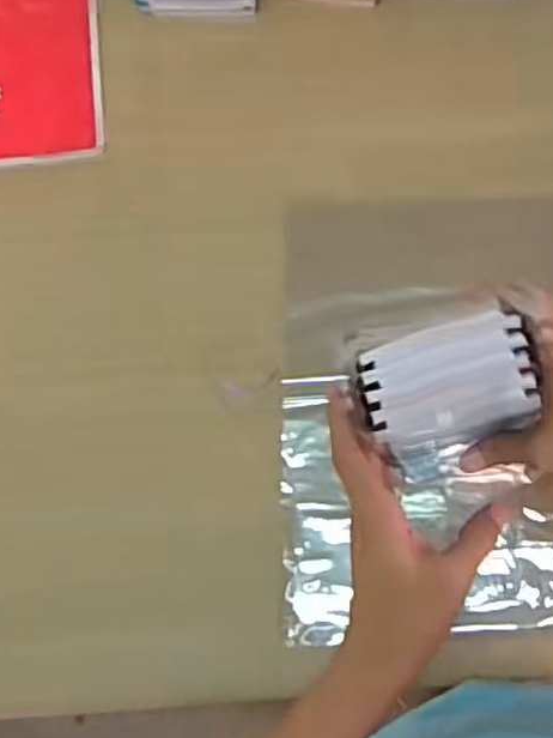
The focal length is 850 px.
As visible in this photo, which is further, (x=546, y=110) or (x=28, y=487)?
(x=28, y=487)

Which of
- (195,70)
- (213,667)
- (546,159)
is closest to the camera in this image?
(546,159)

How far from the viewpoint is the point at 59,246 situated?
27.47 inches

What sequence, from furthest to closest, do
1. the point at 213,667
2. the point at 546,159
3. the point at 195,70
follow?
the point at 213,667 → the point at 195,70 → the point at 546,159

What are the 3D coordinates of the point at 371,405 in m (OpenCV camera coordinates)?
(0.051, 0.019, 0.443)

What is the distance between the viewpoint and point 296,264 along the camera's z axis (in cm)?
65.9

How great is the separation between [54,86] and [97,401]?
253mm

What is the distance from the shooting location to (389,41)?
2.204 ft

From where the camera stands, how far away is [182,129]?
2.230 feet

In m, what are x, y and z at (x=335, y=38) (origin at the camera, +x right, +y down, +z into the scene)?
(0.049, -0.263, 0.682)

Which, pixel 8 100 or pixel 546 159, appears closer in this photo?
pixel 546 159

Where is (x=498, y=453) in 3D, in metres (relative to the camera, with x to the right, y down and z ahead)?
(0.125, 0.048, 0.463)

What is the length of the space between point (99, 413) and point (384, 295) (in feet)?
0.869

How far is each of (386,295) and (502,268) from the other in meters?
0.093

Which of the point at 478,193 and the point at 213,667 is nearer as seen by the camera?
the point at 478,193

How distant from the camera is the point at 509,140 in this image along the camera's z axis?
639mm

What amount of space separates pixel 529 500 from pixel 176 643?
13.87 inches

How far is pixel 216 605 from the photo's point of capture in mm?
766

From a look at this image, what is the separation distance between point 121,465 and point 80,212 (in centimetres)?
21.3

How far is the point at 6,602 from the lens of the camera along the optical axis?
711 millimetres

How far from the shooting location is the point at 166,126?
682 millimetres

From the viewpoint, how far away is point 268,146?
2.195 ft

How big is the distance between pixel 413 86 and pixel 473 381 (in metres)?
0.322
